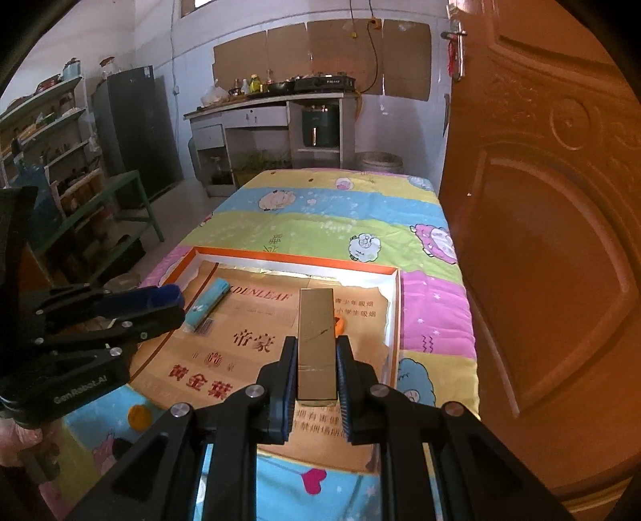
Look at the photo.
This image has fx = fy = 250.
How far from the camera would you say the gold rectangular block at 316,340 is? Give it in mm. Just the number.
113
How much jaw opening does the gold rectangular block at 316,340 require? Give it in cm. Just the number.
1.8
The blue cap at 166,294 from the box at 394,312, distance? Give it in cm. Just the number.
21.9
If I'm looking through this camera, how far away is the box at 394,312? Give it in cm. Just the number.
25.3
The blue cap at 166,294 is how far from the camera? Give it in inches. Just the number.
6.4
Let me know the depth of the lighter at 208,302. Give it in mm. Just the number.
287
